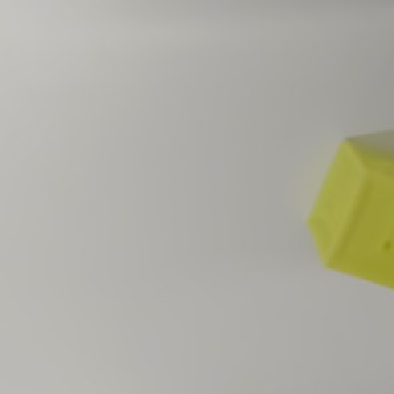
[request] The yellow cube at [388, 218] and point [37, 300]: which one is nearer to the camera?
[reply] the yellow cube at [388, 218]
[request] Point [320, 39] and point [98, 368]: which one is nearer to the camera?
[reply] point [320, 39]
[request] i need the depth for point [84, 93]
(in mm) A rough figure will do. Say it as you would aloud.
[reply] three hundred fifty-three millimetres
